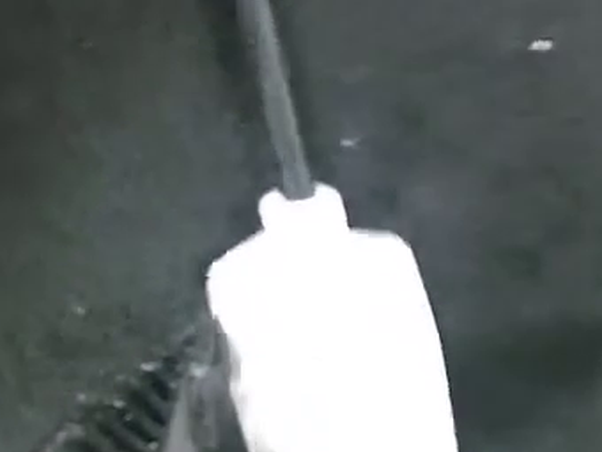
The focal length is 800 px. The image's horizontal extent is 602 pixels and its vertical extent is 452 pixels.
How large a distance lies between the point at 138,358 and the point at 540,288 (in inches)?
2.59

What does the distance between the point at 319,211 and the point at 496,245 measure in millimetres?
29

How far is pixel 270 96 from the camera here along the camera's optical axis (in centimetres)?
11.0

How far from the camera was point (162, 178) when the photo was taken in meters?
0.118

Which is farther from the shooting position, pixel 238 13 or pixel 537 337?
pixel 537 337

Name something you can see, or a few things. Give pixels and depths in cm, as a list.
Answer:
- white corded block (328,373): 11.0 cm

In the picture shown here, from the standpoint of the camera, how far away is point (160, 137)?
4.51 inches

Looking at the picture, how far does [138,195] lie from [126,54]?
0.83 inches

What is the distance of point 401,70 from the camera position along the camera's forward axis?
0.110 metres

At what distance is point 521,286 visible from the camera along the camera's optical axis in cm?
12.6

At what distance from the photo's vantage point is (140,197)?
0.119m

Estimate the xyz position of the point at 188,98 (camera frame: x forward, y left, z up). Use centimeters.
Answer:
(11.2, 1.6, 1.8)

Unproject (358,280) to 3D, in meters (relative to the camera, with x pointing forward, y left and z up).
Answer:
(0.109, -0.008, -0.007)

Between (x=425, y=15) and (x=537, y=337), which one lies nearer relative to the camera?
(x=425, y=15)

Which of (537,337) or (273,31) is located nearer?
(273,31)

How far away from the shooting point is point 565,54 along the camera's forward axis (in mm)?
109

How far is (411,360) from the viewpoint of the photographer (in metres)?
0.112
